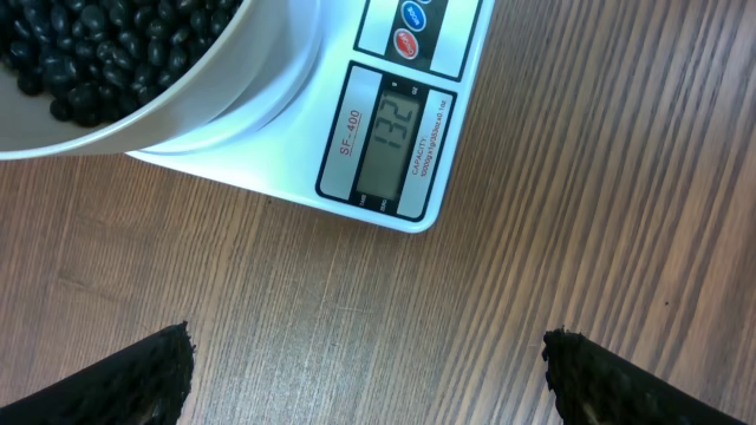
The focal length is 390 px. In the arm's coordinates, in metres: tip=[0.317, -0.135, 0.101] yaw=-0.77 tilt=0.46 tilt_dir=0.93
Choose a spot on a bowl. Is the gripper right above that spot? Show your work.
Bowl: at (221, 71)
Spot straight below the gripper: (390, 276)
Offset right in the image ≈ -0.050 m
Offset up in the image ≈ 0.077 m
Image right, in the arm's axes = (cos(yaw), sin(yaw)) = (cos(-0.77), sin(-0.77)) = (0.718, -0.696)
Image up, in the arm's axes = (-sin(yaw), cos(yaw)) = (0.696, 0.718)
Move = offset right × image right + offset up × image up = -0.050 × (0.718, -0.696) + 0.077 × (0.696, 0.718) = (0.018, 0.090) m
Goal = tip + move = (0.317, -0.135) + (0.018, 0.090) = (0.335, -0.045) m
Distance to move = √(0.018² + 0.090²) = 0.092 m
Lined up (within 0.02 m)? 0.092 ≥ 0.02, so no
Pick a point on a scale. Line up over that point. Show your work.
Scale: at (334, 139)
Spot straight below the gripper: (390, 276)
Offset right in the image ≈ -0.027 m
Offset up in the image ≈ 0.070 m
Image right, in the arm's axes = (cos(yaw), sin(yaw)) = (cos(-0.77), sin(-0.77)) = (0.718, -0.696)
Image up, in the arm's axes = (-sin(yaw), cos(yaw)) = (0.696, 0.718)
Move = offset right × image right + offset up × image up = -0.027 × (0.718, -0.696) + 0.070 × (0.696, 0.718) = (0.029, 0.069) m
Goal = tip + move = (0.317, -0.135) + (0.029, 0.069) = (0.346, -0.066) m
Distance to move = √(0.029² + 0.069²) = 0.075 m
Lined up before the move (within 0.02 m)? 0.075 ≥ 0.02, so no
